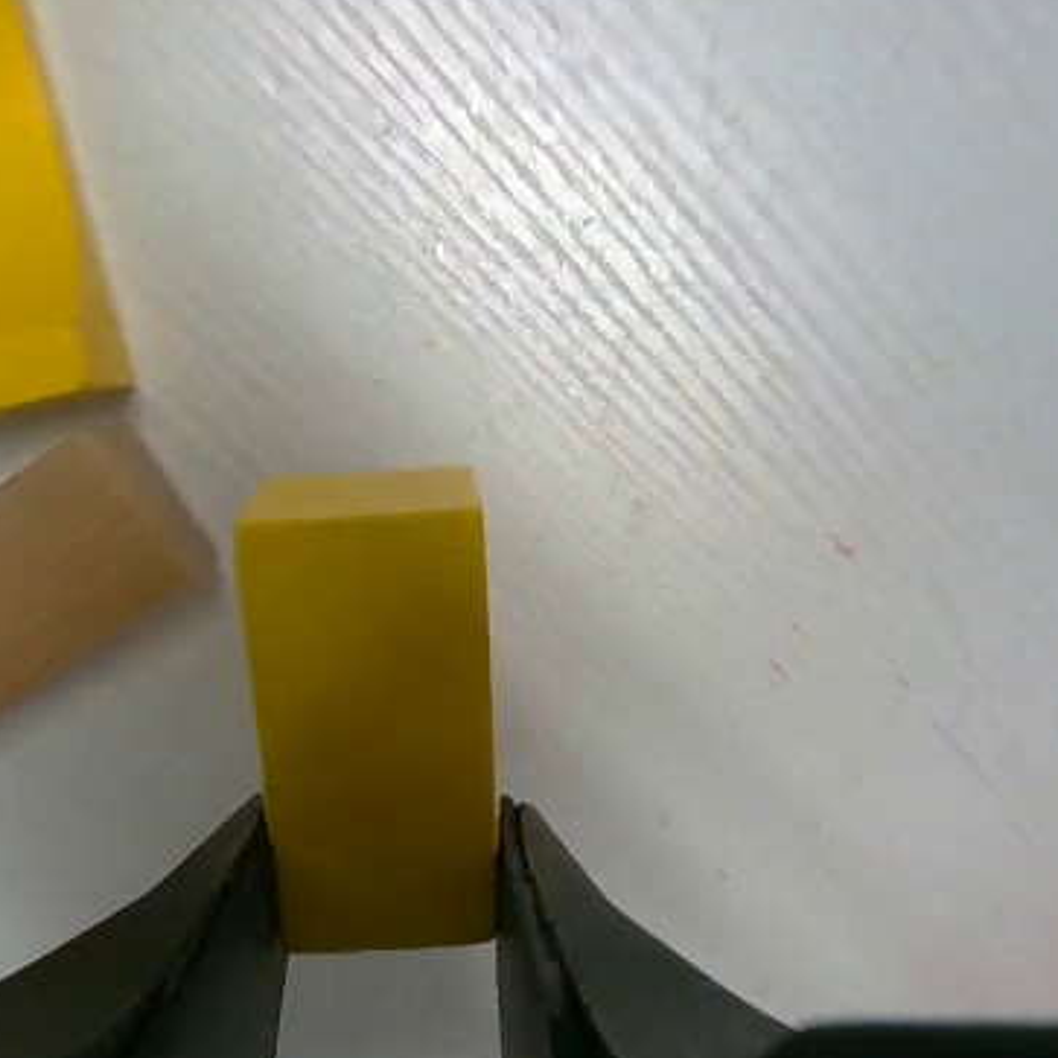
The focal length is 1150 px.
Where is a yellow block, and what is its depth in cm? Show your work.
Location: (362, 566)
Edge pixels: (258, 716), (491, 705)
Span in the image = √((491 − 258)² + (716 − 705)²) = 233 px
Physical span ≈ 2.6 cm
Distance from the camera = focal length × physical span ÷ span in the image = 1150 × 2.6 ÷ 233 = 12.8 cm
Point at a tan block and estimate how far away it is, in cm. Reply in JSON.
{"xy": [83, 543], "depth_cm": 15.2}
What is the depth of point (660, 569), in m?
0.179
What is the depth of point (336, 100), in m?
0.160
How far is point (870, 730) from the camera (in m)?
0.187
